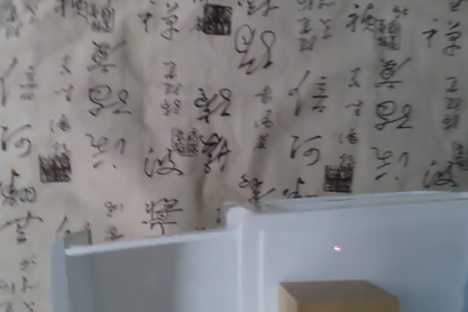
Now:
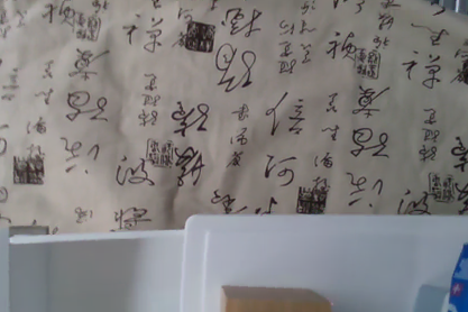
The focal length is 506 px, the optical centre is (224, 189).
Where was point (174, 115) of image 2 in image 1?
[197, 102]
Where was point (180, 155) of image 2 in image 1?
[205, 142]
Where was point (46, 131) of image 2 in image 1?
[70, 129]
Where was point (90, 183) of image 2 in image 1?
[118, 177]
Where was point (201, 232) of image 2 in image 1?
[254, 233]
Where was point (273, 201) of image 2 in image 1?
[300, 181]
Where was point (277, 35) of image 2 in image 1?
[296, 12]
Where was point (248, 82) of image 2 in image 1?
[269, 63]
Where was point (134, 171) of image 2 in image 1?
[161, 161]
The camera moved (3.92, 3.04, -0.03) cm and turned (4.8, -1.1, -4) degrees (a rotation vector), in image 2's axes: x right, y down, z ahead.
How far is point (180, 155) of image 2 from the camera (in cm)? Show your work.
Match in image 1: (205, 142)
Lens distortion: small
Without the rotation = (205, 142) rotated by (-4.8, 1.1, 4) degrees = (217, 184)
Parallax in x = 217 - 180 = 37 px
Pixels from centre = 217 - 224 = -7 px
Depth = (focal length * move right - pixels from centre * move ahead) / parallax = (506 * 3.92 - (-7) * (-0.03)) / 37 = (1983.52 - 0.21) / 37 = 1983.31 / 37 = 53.6 cm
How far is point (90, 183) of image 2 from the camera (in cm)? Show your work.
Match in image 1: (118, 177)
Lens distortion: small
Without the rotation = (118, 177) rotated by (-4.8, 1.1, 4) degrees = (128, 212)
Parallax in x = 128 - 90 = 38 px
Pixels from centre = 128 - 224 = -96 px
Depth = (focal length * move right - pixels from centre * move ahead) / parallax = (506 * 3.92 - (-96) * (-0.03)) / 38 = (1983.52 - 2.88) / 38 = 1980.64 / 38 = 52.1 cm
